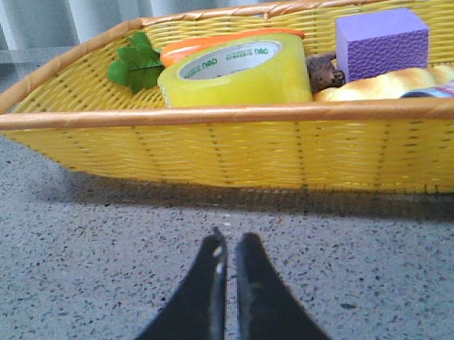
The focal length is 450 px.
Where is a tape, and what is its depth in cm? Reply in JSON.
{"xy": [260, 70], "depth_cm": 30.3}
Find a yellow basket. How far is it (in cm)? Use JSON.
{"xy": [417, 144], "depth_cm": 22.1}
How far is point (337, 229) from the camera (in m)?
0.24
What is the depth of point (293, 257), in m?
0.23
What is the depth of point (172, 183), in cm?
30.8
